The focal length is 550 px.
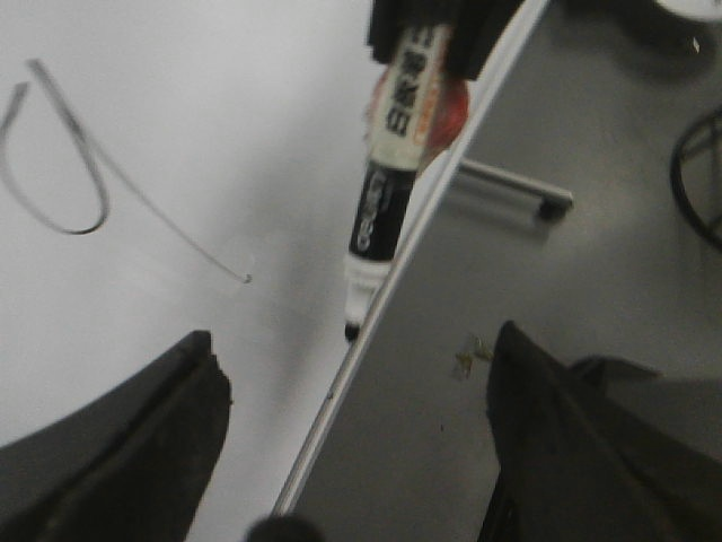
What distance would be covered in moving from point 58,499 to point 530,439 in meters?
0.072

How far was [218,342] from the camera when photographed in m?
0.341

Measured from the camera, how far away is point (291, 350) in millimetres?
382

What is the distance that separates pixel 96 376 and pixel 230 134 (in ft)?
0.503

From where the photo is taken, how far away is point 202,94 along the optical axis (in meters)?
0.320

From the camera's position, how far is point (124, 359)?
0.987 ft

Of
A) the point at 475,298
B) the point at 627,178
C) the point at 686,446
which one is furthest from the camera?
the point at 627,178

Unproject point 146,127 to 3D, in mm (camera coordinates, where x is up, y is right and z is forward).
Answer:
(64, -117, 301)

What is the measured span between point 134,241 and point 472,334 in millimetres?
1024

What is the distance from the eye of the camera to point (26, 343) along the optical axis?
267 millimetres

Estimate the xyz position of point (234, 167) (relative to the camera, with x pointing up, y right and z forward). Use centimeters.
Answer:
(4.8, -7.8, 33.7)

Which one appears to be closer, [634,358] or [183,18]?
[183,18]

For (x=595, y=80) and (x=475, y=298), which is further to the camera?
(x=595, y=80)

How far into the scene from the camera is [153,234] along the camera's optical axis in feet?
1.009

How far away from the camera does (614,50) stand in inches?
59.37

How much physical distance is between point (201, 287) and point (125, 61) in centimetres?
13.0

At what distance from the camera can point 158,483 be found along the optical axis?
0.088 m

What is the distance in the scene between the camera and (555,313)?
1250 mm

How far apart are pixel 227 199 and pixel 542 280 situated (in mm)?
1075

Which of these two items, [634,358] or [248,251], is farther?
[634,358]

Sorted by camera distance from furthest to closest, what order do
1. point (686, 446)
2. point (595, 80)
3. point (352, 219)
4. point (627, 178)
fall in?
1. point (595, 80)
2. point (627, 178)
3. point (352, 219)
4. point (686, 446)

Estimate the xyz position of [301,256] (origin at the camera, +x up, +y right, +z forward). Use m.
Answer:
(-0.007, -0.041, 0.379)

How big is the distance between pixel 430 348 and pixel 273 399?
0.884 meters
